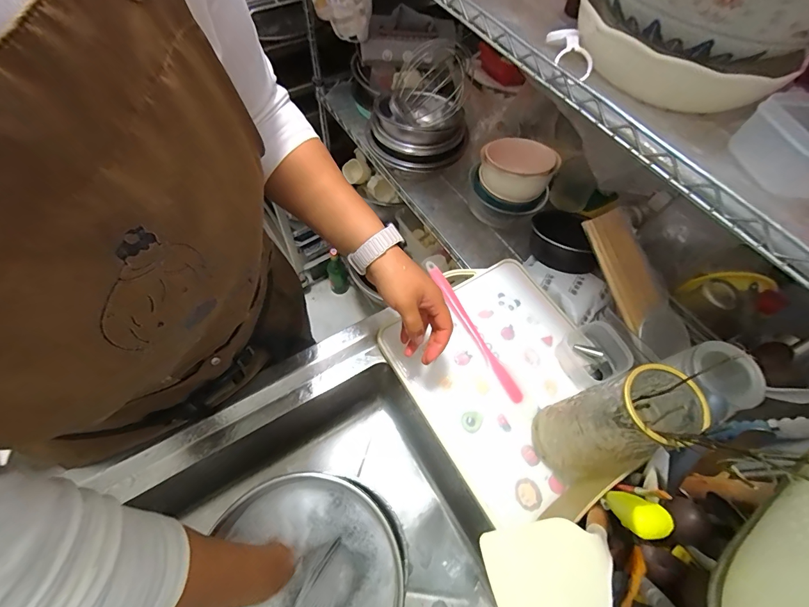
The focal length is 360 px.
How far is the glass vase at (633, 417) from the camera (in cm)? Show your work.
Endpoints: (539, 460), (701, 388)
True size ~ 18.5 cm
Size in pixels = sqrt((701 - 539)**2 + (460 - 388)**2) = 177 px
Depth = focal length * true size / size in pixels = 360 * 18.5 / 177 = 37.6 cm
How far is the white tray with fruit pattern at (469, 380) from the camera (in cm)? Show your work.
Endpoints: (396, 325), (523, 523)
True size ~ 33.5 cm
Size in pixels = sqrt((523 - 396)**2 + (523 - 325)**2) = 235 px
Depth = focal length * true size / size in pixels = 360 * 33.5 / 235 = 51.3 cm
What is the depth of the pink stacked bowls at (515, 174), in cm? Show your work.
Endpoints: (478, 167), (559, 167)
True size ~ 13.8 cm
Size in pixels = 559 - 478 = 81 px
Depth = focal length * true size / size in pixels = 360 * 13.8 / 81 = 61.3 cm
